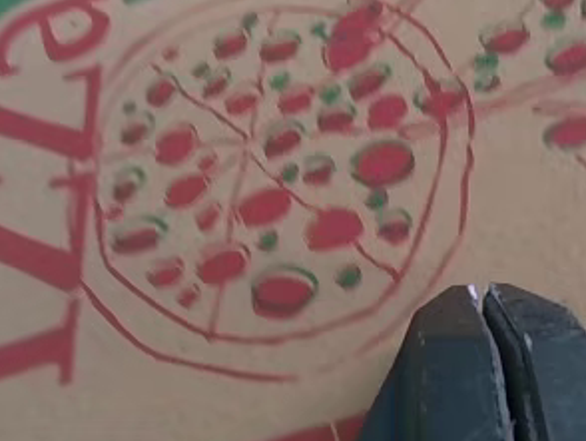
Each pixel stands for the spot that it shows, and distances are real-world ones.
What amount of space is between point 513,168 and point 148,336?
0.201 ft

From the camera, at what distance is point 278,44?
6.09 inches

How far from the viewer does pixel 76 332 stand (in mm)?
130

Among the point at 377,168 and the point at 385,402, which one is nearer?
the point at 385,402

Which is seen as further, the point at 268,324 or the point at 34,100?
the point at 34,100

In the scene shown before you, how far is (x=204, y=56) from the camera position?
0.162m

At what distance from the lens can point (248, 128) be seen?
14.4 centimetres

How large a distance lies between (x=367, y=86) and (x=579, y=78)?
0.037 m

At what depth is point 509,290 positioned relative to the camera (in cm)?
8.1

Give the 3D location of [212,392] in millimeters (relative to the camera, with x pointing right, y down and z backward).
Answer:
(-11, 24, -114)

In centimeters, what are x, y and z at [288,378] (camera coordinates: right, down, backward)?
(0.0, 2.2, -11.1)

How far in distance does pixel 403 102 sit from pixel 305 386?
52mm

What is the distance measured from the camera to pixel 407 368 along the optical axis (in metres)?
0.071

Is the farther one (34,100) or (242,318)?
(34,100)

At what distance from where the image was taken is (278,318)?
4.60 inches

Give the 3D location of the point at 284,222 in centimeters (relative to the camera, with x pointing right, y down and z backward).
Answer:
(-0.1, 0.0, -12.8)

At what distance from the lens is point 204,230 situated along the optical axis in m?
0.134

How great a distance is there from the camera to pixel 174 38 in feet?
0.555

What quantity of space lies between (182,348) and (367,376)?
3.0 centimetres

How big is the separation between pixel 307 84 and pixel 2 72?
8.0cm

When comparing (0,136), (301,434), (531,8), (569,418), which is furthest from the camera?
(0,136)

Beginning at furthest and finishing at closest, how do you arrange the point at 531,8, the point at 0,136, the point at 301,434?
the point at 0,136, the point at 531,8, the point at 301,434

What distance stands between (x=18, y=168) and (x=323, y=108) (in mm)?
64
